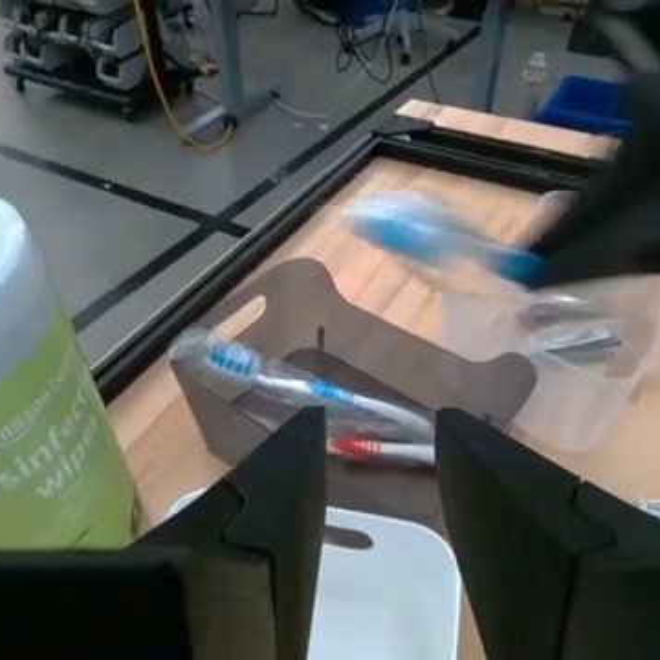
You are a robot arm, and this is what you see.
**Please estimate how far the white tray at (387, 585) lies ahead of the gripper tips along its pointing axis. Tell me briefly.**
The white tray is 14.5 centimeters ahead.

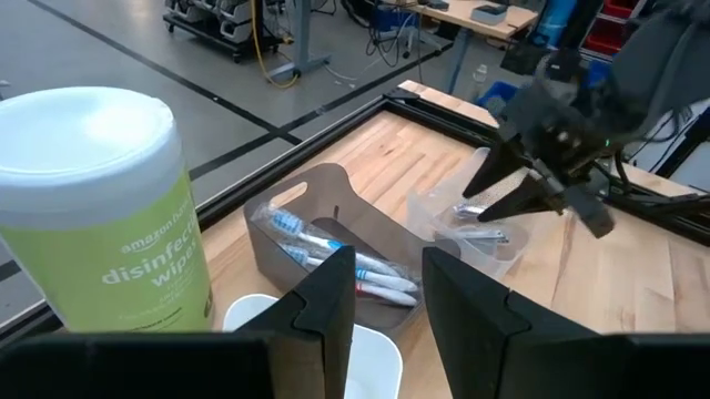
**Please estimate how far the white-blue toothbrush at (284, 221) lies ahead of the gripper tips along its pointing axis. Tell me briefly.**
The white-blue toothbrush at (284, 221) is 24.0 centimeters ahead.

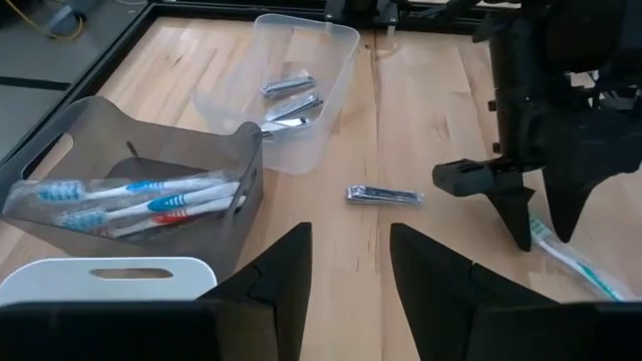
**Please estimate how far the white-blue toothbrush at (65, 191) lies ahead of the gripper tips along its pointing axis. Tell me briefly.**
The white-blue toothbrush at (65, 191) is 15.0 centimeters ahead.

